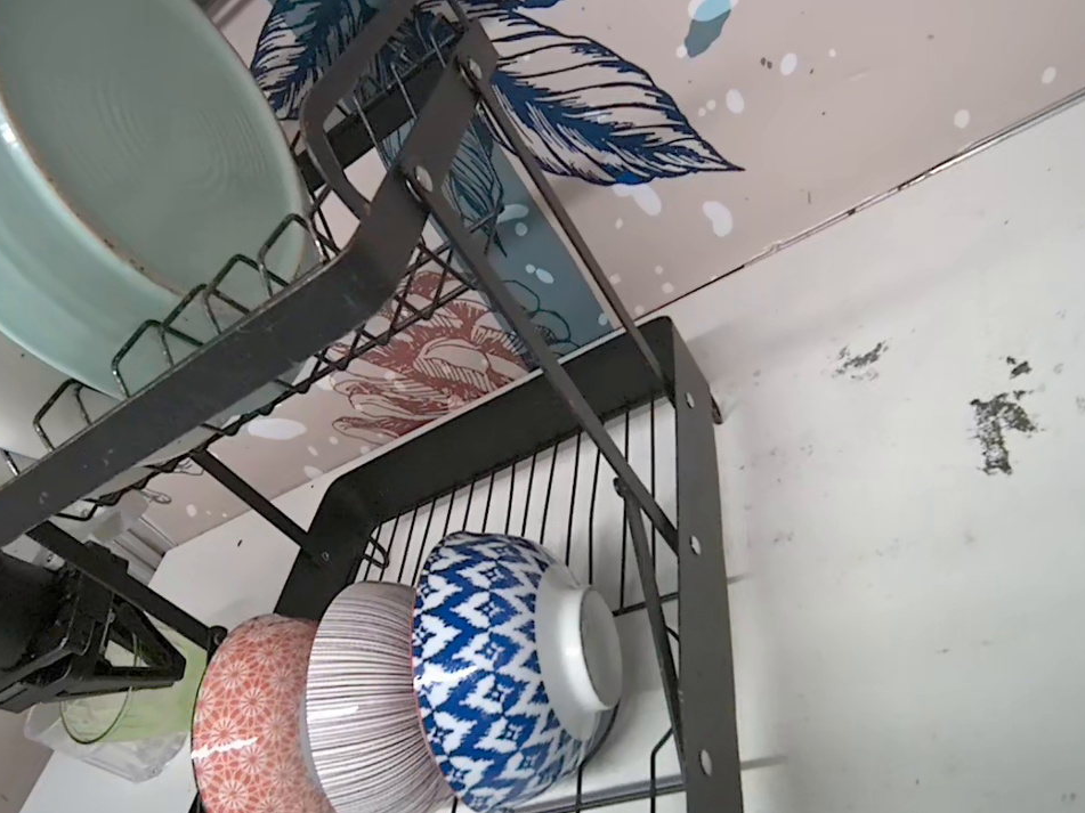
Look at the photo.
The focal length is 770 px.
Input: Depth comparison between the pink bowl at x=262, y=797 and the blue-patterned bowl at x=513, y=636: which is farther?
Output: It would be the pink bowl.
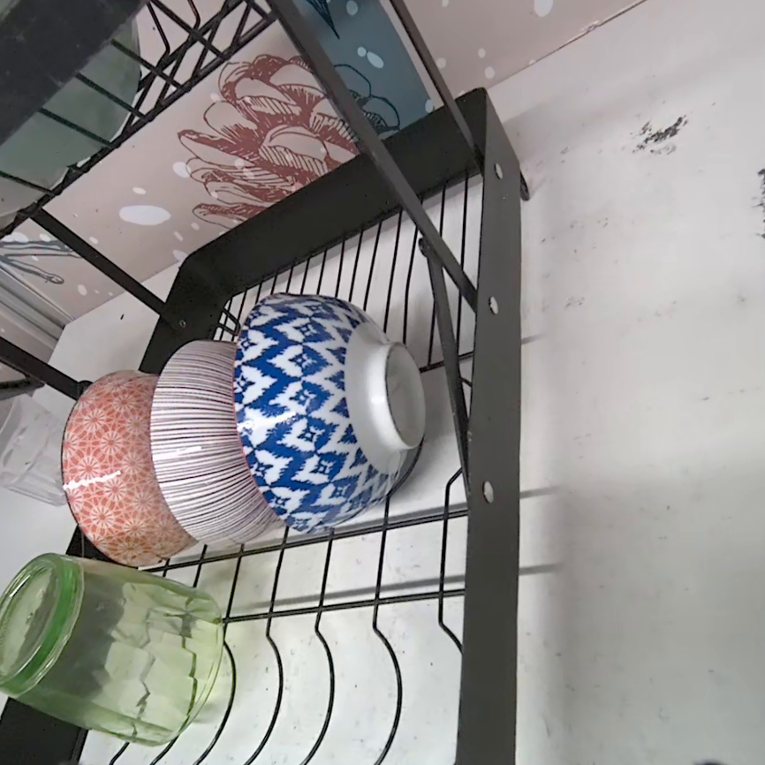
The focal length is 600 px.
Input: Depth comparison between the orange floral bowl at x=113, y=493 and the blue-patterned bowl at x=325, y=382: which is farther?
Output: It would be the orange floral bowl.
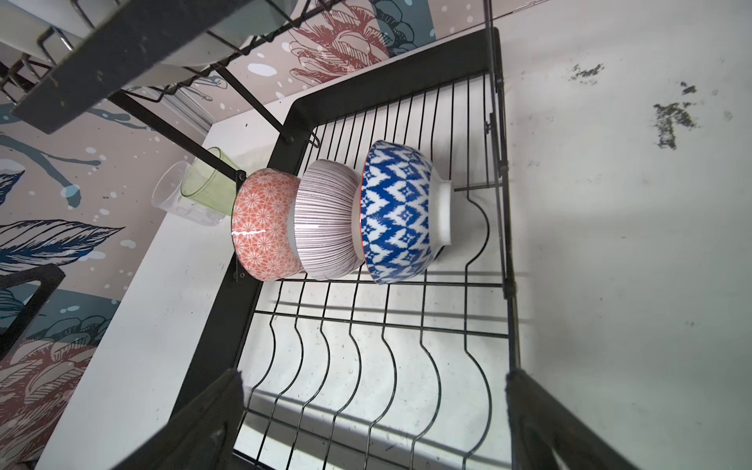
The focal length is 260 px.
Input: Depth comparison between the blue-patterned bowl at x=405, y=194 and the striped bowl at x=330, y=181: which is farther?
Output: It would be the striped bowl.
